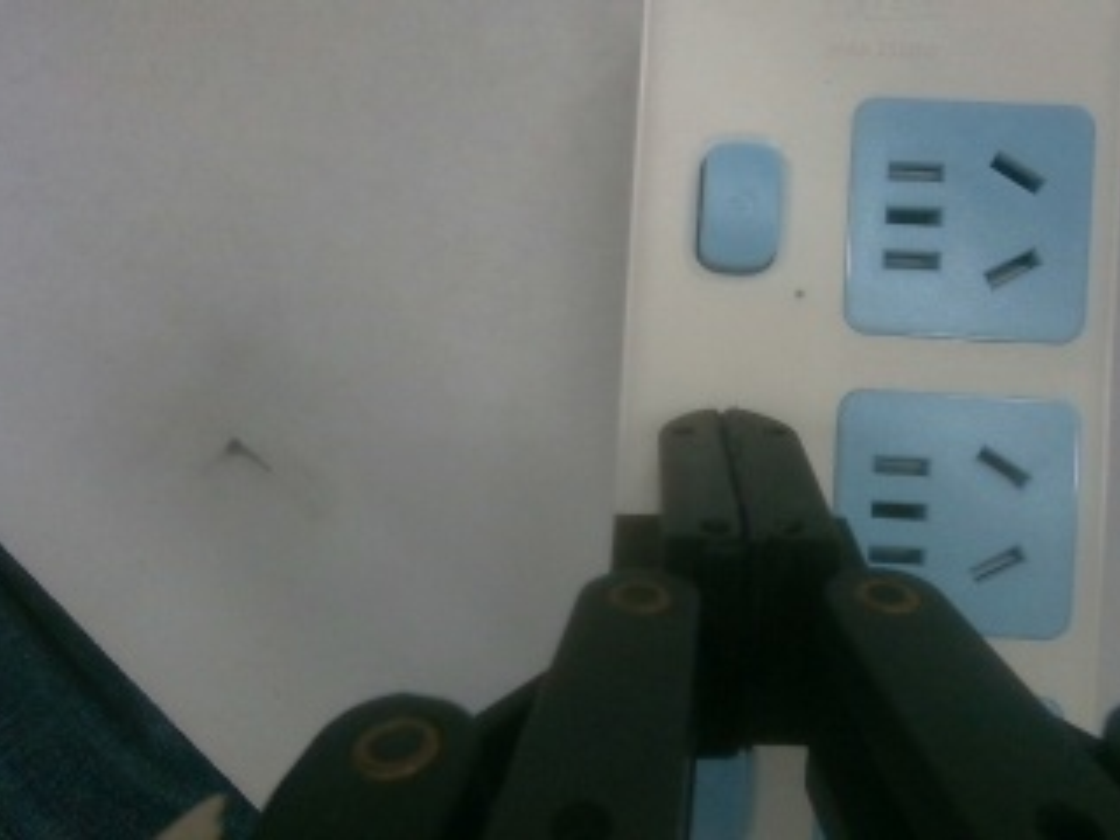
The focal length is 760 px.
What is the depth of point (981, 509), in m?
0.107
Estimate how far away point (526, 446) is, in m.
0.141
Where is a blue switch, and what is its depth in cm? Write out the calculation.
Position in the image: (743, 208)
Opposite edges: (740, 141), (740, 274)
Apparent size = 274 - 141 = 133 px
Actual size: about 1.9 cm
Distance from the camera = focal length * actual size / apparent size = 760 * 1.9 / 133 = 10.9 cm
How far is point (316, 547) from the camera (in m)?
0.142
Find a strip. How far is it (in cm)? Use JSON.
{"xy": [684, 316], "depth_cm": 11.0}
